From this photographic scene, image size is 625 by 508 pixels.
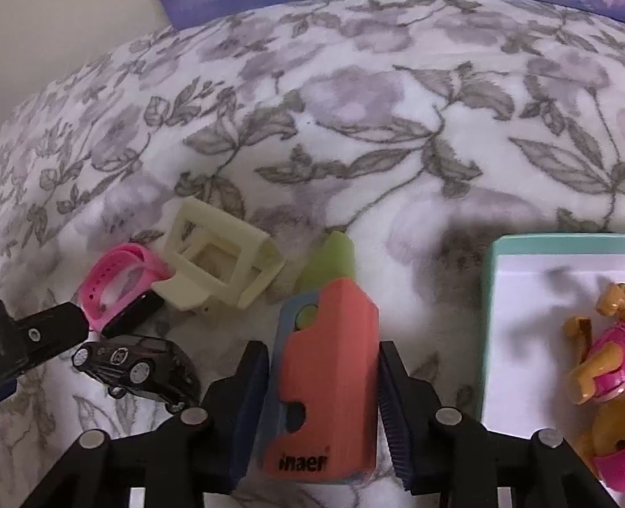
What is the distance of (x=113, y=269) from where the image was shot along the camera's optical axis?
0.625 feet

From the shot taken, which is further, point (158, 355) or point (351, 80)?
point (351, 80)

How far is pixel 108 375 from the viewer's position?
5.29 inches

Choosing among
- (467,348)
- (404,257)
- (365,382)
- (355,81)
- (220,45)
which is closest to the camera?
(365,382)

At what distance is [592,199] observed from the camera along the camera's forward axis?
13.4 centimetres

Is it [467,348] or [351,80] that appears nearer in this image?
[467,348]

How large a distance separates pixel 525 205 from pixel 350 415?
12.4 centimetres

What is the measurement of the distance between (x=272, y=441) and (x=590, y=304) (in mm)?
140

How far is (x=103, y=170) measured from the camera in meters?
0.245

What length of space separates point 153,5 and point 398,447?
20.25 inches

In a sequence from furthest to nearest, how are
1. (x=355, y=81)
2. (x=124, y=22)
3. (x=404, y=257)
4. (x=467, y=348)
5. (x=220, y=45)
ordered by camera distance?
(x=124, y=22)
(x=220, y=45)
(x=355, y=81)
(x=404, y=257)
(x=467, y=348)

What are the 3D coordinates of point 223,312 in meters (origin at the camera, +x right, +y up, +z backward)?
(-0.043, -0.028, -0.164)

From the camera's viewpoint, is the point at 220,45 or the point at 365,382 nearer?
the point at 365,382

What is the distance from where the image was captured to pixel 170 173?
0.683 ft

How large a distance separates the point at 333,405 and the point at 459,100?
174 millimetres

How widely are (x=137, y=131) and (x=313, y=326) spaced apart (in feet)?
0.782

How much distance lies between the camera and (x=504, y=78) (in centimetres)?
17.4

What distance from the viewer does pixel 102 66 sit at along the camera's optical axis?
0.357 meters

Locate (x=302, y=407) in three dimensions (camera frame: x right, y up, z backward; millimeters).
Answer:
(-3, -47, -101)

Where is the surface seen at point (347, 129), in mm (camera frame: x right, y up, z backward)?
(20, 70, -188)

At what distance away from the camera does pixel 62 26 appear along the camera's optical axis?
0.353m

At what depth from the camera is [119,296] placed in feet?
0.614

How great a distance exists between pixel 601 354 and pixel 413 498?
8.9 centimetres
